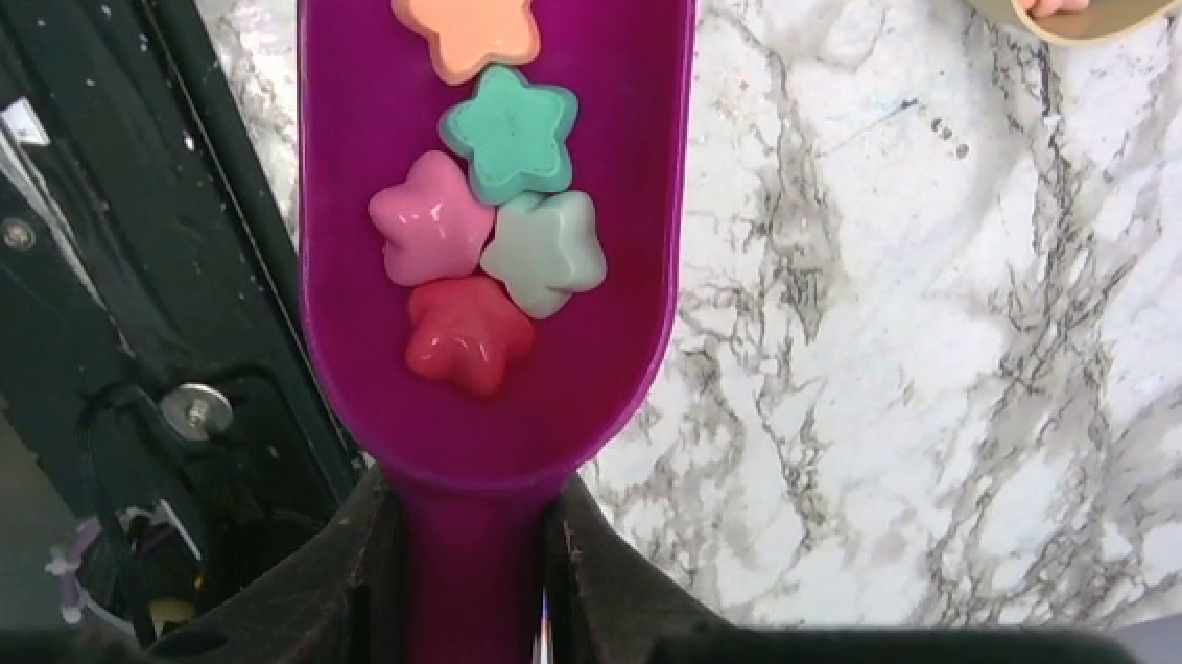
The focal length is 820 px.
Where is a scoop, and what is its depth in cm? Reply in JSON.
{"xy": [475, 464], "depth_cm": 12.4}
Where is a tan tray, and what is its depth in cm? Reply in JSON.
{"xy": [1120, 5], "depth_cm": 27.8}
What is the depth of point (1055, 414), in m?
0.42
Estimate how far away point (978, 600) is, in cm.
50.7
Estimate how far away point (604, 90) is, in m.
0.13
